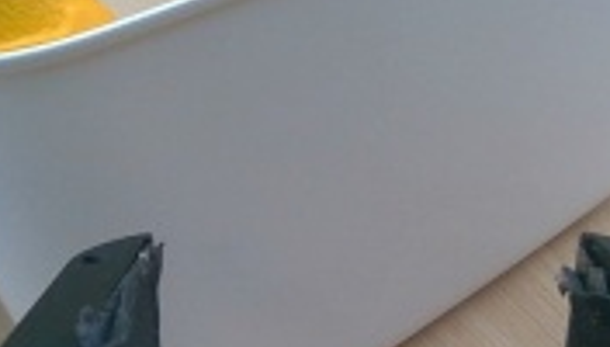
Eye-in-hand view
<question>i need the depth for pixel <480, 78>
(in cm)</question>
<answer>In camera coordinates, pixel <480, 78> has a depth of 20.6 cm.</answer>
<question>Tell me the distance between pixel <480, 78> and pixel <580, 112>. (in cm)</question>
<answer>A straight line from pixel <480, 78> to pixel <580, 112> would be 6.2 cm long.</answer>
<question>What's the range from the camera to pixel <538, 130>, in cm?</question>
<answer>Pixel <538, 130> has a depth from the camera of 23.9 cm.</answer>
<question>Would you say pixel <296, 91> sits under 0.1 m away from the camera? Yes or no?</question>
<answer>No.</answer>
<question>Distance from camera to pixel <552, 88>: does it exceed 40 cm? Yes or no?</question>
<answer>No.</answer>
